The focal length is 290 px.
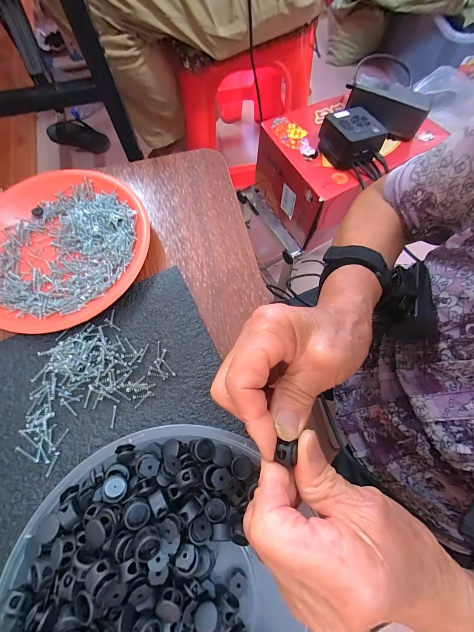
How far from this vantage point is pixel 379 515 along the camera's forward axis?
0.13 meters

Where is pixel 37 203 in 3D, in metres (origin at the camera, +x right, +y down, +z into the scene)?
(-0.237, -0.134, 0.338)

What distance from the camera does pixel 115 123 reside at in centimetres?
51.2

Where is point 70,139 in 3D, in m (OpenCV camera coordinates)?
(-0.653, -0.692, 1.117)

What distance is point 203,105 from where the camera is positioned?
71.1 cm

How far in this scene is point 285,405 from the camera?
6.67 inches

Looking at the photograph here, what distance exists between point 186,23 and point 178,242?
0.45 meters

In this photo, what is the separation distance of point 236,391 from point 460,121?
4.409ft

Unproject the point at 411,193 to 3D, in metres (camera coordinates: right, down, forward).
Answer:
(0.157, -0.110, 0.255)

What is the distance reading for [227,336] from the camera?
300 millimetres

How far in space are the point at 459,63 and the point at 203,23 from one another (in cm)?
97.8

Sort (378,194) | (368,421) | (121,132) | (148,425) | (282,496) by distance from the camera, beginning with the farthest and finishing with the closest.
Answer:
(121,132), (368,421), (378,194), (148,425), (282,496)

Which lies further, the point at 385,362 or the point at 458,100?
the point at 458,100

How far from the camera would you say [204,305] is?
12.26 inches

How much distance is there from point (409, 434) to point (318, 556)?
200 millimetres

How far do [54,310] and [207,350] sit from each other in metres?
0.16

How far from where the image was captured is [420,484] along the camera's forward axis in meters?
0.29

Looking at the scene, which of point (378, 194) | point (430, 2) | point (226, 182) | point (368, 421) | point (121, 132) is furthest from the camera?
point (430, 2)

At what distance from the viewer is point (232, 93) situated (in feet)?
3.23

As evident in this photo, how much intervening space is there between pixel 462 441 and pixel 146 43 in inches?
30.81

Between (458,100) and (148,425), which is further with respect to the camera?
(458,100)

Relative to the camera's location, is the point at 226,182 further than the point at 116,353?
Yes

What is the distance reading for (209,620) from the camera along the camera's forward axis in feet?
0.62
